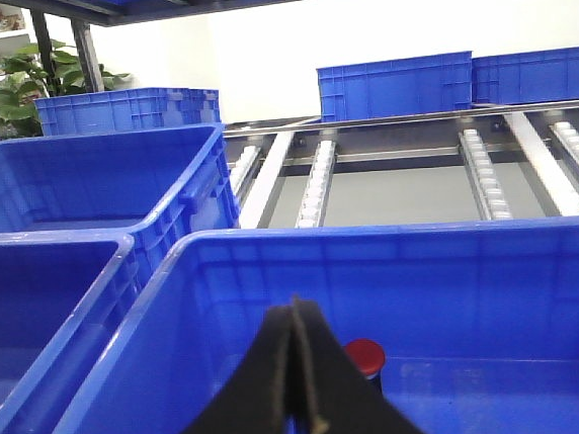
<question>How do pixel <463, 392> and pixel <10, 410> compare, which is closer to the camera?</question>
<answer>Pixel <10, 410></answer>
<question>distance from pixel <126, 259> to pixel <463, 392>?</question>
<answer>34.8 centimeters</answer>
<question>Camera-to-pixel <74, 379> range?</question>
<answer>38.9 centimeters</answer>
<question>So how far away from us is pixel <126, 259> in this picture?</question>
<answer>48.4 centimeters</answer>
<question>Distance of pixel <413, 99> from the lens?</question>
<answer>144.3 centimeters</answer>
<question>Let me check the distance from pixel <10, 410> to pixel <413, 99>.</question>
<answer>132.0 centimeters</answer>
